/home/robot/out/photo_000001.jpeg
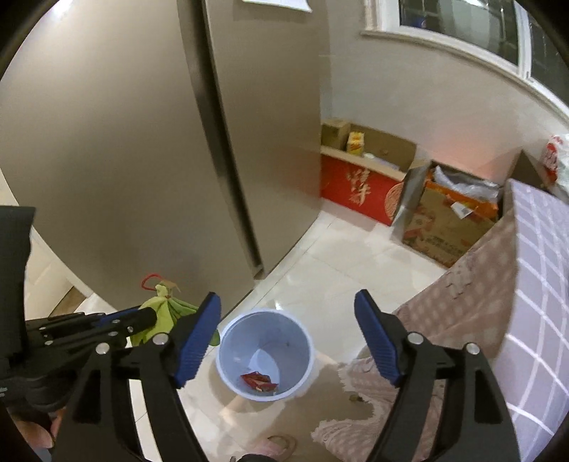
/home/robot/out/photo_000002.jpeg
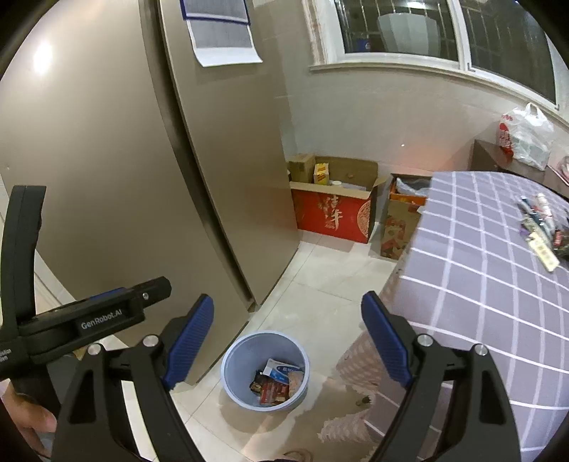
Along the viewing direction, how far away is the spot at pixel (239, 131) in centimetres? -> 60.8 centimetres
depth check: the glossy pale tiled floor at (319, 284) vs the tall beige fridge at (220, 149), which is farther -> the glossy pale tiled floor
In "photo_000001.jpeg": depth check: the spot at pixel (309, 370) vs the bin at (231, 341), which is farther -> the bin at (231, 341)
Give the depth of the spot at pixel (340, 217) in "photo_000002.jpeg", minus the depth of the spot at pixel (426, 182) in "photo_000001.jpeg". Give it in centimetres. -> 38.7 centimetres
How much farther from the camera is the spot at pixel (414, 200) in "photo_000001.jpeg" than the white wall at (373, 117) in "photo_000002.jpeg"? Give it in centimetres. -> 14.5 centimetres
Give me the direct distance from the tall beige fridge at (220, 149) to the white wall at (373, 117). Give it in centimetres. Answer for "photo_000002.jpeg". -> 76.7 centimetres
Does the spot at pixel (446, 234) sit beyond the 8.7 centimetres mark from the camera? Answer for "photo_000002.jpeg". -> yes
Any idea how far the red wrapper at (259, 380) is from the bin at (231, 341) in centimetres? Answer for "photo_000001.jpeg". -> 17.2 centimetres
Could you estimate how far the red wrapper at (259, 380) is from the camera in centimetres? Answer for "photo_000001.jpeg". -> 56.7 centimetres
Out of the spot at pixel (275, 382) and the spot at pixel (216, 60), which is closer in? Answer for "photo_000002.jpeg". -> the spot at pixel (216, 60)
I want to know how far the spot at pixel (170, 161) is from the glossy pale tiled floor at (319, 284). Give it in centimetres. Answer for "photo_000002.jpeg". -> 80.5 centimetres
